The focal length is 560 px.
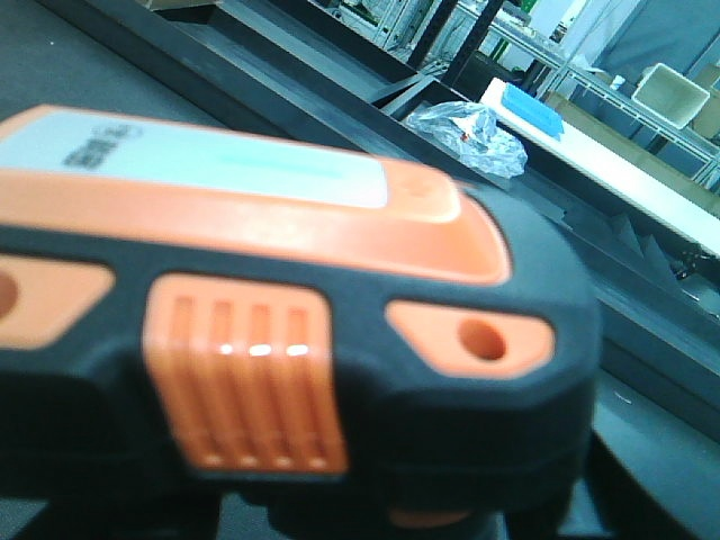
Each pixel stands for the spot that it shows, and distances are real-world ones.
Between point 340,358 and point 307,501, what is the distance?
0.035 metres

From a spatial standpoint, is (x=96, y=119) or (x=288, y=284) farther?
(x=96, y=119)

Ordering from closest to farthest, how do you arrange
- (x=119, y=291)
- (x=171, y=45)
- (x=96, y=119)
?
(x=119, y=291) < (x=96, y=119) < (x=171, y=45)

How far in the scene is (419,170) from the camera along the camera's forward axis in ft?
0.303

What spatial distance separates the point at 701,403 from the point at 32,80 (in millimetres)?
883

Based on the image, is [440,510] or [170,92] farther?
[170,92]

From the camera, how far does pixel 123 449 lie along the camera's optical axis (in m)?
0.062

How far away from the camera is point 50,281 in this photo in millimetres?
61

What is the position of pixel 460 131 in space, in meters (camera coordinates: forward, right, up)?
(1.424, 0.270, 0.311)

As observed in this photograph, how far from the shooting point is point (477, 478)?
0.211ft

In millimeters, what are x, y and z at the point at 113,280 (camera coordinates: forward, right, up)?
(61, -26, -3)

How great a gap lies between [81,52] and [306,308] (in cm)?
78.8

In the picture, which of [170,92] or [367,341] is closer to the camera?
[367,341]

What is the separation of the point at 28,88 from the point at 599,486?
680 millimetres

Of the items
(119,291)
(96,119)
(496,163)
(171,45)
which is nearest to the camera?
(119,291)

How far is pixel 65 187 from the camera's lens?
0.070 metres

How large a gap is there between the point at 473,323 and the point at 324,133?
2.217 ft

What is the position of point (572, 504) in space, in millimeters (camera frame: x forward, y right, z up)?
(90, 35, -40)

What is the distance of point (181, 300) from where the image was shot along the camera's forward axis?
0.199 ft

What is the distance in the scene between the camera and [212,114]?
754 millimetres

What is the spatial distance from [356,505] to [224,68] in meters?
0.720

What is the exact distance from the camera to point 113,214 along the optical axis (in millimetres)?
67

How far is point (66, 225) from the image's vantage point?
65 mm
